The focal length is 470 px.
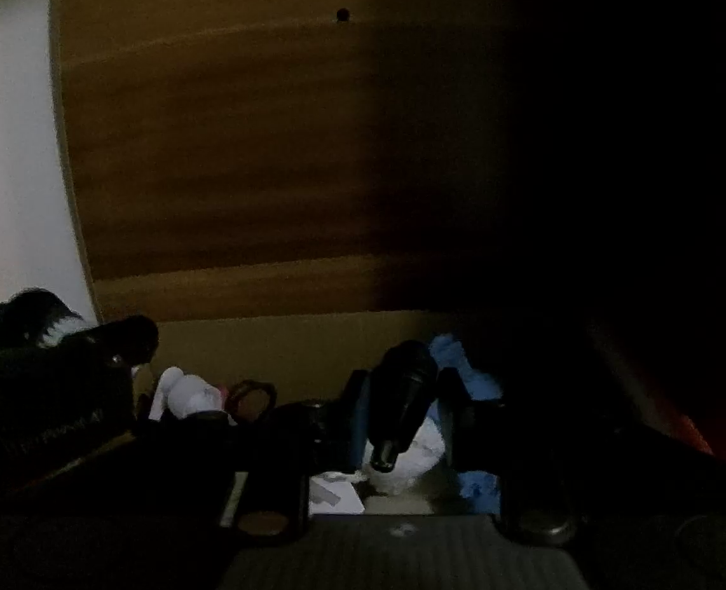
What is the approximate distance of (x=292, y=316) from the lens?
281 millimetres

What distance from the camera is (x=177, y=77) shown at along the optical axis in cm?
23.4

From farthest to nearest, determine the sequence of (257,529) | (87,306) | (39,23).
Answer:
(87,306), (39,23), (257,529)

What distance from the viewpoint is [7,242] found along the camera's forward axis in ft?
0.924

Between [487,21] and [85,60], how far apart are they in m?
0.236

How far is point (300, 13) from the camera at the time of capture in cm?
22.5

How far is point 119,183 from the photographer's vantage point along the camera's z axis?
0.840ft

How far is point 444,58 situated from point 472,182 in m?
0.074

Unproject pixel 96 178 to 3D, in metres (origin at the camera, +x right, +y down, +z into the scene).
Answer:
(-0.164, -0.068, 0.254)

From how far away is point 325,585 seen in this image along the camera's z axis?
0.155ft

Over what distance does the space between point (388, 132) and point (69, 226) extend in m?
0.223

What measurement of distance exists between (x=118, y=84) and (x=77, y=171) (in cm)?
6.0

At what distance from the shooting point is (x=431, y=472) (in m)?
0.226

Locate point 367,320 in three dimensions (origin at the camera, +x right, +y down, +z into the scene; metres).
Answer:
(0.003, 0.015, 0.280)

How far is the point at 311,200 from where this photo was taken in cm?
27.0

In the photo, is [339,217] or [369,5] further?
[339,217]

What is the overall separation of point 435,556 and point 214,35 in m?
0.262

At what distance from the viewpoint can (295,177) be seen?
0.864 ft

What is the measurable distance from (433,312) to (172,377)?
0.545ft

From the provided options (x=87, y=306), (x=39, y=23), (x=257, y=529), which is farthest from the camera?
(x=87, y=306)

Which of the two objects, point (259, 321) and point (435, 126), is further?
point (259, 321)

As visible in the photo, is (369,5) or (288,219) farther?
(288,219)

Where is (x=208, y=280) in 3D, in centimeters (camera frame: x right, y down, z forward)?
(-9.5, -0.8, 28.5)
